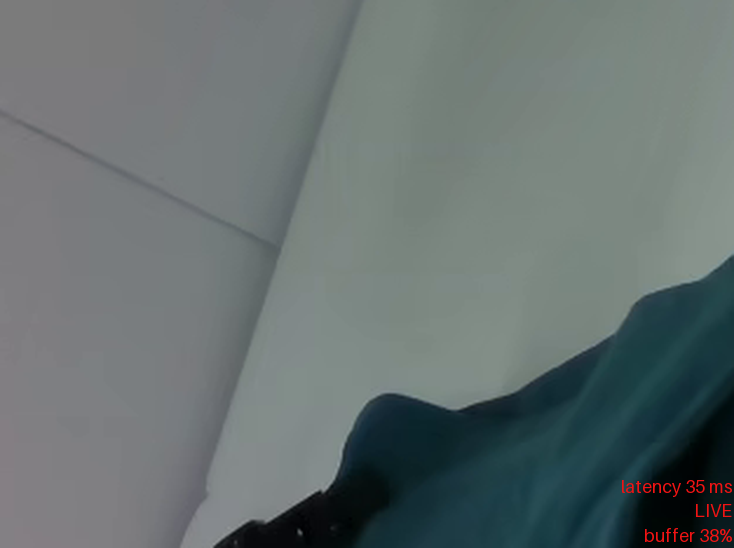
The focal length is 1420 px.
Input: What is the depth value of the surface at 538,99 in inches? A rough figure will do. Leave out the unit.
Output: 30
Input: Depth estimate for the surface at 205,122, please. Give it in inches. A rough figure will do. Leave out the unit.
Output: 45
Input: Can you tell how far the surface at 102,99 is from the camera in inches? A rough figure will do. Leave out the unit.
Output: 44
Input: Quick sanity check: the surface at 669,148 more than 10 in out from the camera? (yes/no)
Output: yes
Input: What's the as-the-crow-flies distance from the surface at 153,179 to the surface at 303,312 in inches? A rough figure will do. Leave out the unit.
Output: 8
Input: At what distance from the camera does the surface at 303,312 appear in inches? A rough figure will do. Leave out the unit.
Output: 39
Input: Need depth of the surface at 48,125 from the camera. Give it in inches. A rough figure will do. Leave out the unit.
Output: 43
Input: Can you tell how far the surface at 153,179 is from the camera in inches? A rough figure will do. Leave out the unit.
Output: 44
